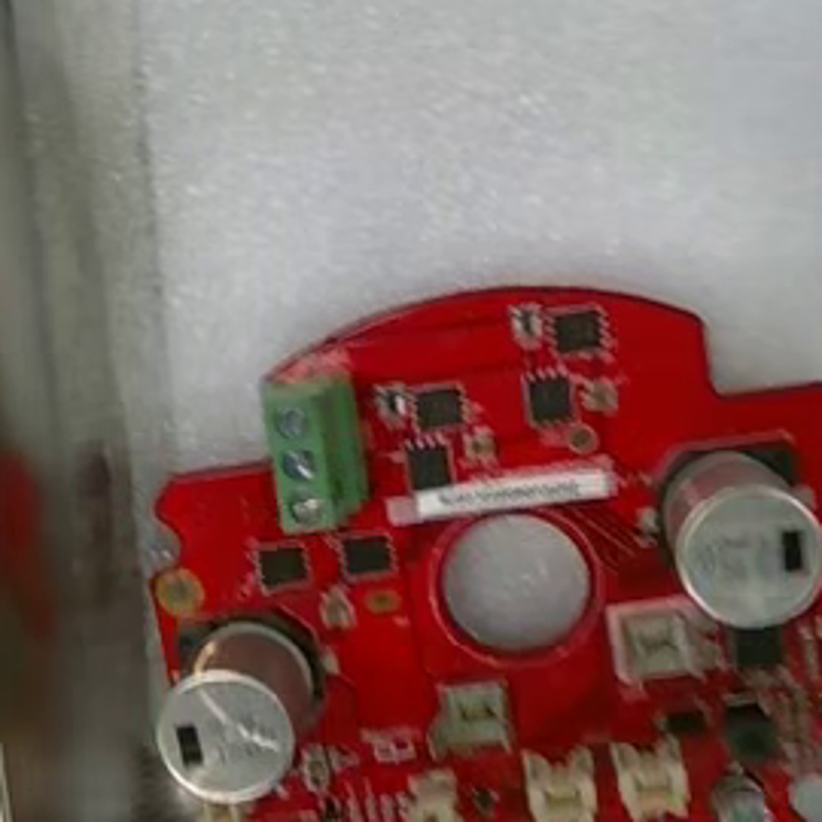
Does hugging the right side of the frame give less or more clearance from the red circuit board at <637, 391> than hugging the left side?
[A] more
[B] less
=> [B]
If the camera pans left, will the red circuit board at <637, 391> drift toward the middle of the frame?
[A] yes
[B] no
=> [B]
